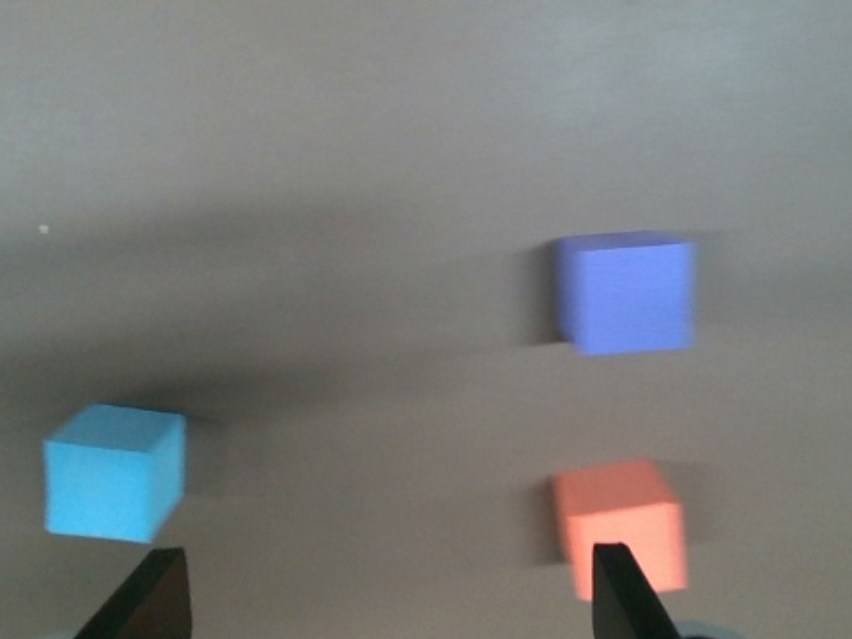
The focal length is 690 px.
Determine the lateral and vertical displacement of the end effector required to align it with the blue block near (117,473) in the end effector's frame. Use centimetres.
17.5 cm to the left; 6.6 cm down

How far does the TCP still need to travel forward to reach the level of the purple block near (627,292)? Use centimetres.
21.5 cm

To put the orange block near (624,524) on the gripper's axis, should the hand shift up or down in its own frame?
Down

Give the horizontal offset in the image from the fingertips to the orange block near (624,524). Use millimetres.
126 mm to the right

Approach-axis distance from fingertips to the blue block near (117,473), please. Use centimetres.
23.4 cm

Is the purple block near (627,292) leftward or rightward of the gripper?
Right

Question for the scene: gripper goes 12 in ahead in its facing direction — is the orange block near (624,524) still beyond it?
Nope

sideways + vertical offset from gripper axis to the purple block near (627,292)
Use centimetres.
11.7 cm to the right; 4.3 cm up

